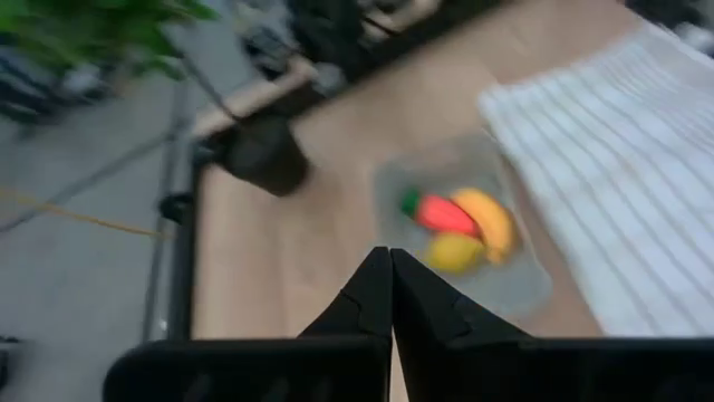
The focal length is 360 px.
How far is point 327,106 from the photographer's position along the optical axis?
61.8 centimetres

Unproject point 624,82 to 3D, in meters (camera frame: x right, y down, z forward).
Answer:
(0.296, -0.137, 0.400)

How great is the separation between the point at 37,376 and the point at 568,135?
2.675 metres

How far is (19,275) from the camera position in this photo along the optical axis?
2.513 meters

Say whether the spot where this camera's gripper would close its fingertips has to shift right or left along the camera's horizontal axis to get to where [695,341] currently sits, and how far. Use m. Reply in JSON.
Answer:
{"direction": "right", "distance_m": 0.023}

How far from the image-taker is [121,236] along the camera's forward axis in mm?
2217

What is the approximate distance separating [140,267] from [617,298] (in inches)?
88.30

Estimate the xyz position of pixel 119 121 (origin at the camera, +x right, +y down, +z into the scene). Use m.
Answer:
(-2.008, -0.698, 2.996)

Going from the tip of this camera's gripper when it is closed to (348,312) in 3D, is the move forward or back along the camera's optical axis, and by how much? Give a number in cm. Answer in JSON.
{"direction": "back", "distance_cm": 4.3}

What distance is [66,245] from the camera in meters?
2.437

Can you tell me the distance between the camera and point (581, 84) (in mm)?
421

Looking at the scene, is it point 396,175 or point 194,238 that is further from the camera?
point 194,238

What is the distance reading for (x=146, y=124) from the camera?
2.777m

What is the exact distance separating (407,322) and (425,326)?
1.4 centimetres

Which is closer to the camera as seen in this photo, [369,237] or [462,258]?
[462,258]

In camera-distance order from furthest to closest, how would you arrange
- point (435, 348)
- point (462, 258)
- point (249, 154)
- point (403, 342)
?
point (249, 154), point (462, 258), point (403, 342), point (435, 348)

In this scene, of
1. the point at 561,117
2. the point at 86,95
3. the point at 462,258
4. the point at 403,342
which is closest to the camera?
the point at 403,342

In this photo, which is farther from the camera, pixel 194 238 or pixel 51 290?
pixel 51 290

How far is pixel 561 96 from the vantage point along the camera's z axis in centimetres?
42.3

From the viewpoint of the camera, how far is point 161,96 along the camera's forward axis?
289.3 centimetres

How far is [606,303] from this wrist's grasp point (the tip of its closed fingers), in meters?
0.283

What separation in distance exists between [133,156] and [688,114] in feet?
9.952

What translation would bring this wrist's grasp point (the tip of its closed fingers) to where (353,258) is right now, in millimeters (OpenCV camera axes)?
(-19, 49, 346)

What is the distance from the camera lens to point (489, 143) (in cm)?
38.9

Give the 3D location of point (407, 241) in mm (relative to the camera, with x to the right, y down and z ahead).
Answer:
(57, 44, 429)

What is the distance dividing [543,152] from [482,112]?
0.106 m

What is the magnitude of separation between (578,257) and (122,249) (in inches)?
96.46
